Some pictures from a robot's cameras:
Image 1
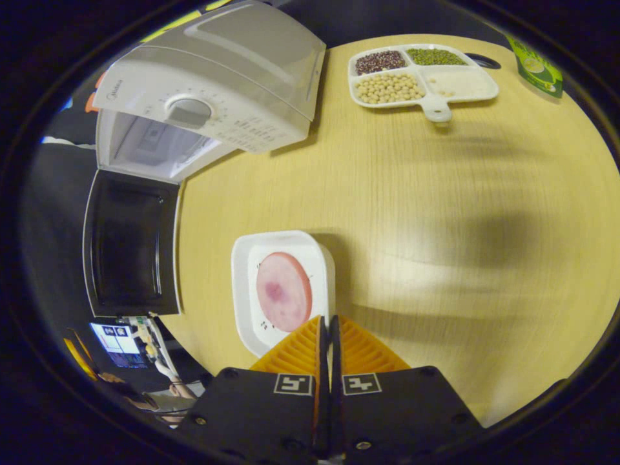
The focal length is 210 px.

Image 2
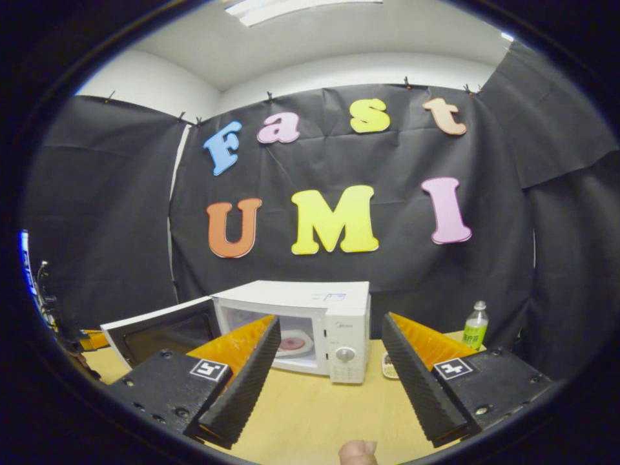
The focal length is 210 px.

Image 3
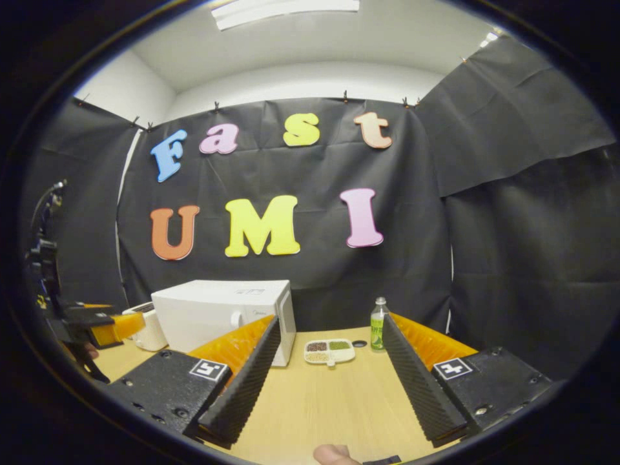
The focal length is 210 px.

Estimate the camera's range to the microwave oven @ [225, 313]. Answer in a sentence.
The microwave oven @ [225, 313] appears at a camera distance of 502 millimetres.
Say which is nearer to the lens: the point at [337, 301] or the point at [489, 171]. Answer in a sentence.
Of the point at [337, 301] and the point at [489, 171], the one in front from the camera's view is the point at [489, 171].
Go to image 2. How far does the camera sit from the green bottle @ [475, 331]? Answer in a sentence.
The green bottle @ [475, 331] appears at a camera distance of 377 millimetres.
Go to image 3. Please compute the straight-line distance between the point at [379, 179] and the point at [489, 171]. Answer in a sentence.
Measured in 3D, the distance from the point at [379, 179] to the point at [489, 171] is 536 millimetres.
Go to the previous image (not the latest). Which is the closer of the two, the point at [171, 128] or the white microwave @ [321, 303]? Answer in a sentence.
Of the two, the point at [171, 128] and the white microwave @ [321, 303], the one nearest the camera is the white microwave @ [321, 303].
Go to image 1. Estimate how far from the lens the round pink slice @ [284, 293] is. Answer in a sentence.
The round pink slice @ [284, 293] is at a depth of 184 millimetres.
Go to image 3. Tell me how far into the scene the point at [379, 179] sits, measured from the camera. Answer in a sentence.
Along the camera's viewing axis, the point at [379, 179] is 936 millimetres out.
